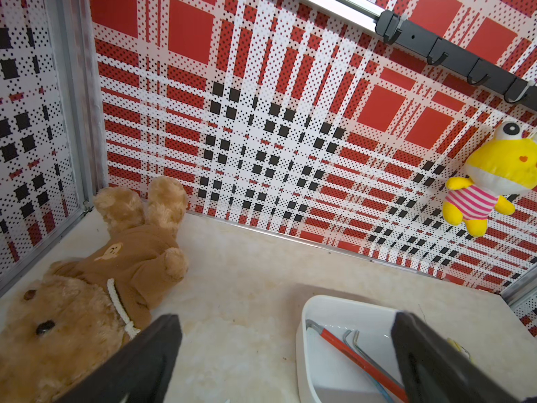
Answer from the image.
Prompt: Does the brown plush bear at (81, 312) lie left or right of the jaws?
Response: left

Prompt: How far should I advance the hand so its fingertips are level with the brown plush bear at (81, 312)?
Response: roughly 10.4 cm

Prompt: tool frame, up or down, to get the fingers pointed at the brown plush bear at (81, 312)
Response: down

